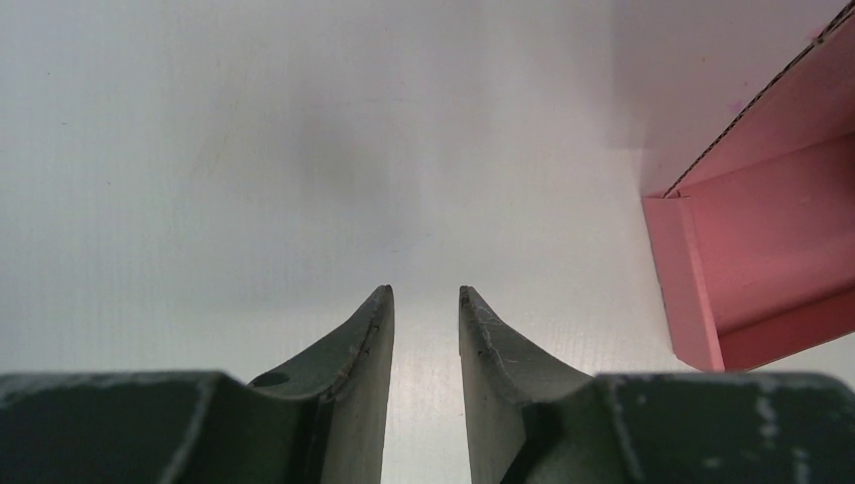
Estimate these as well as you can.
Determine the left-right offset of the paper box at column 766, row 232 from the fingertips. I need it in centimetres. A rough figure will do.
right: 16 cm

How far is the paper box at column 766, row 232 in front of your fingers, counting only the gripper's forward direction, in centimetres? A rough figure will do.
5 cm

